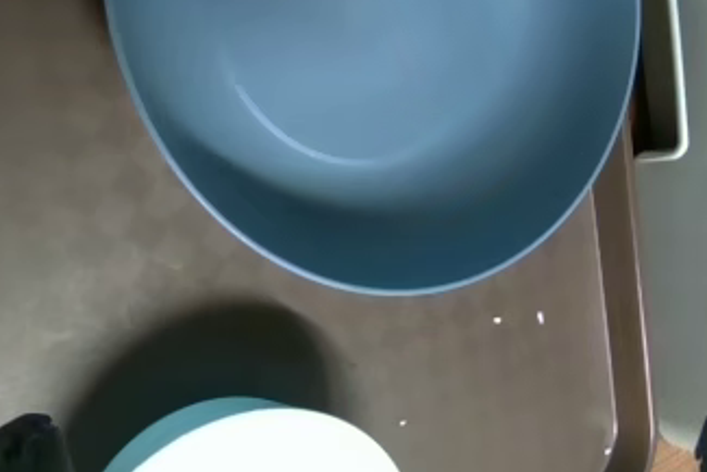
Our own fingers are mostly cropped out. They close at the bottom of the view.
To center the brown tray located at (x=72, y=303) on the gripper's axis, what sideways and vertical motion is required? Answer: 0.101m left, then 0.062m down
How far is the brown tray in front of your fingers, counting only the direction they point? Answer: ~0.124m
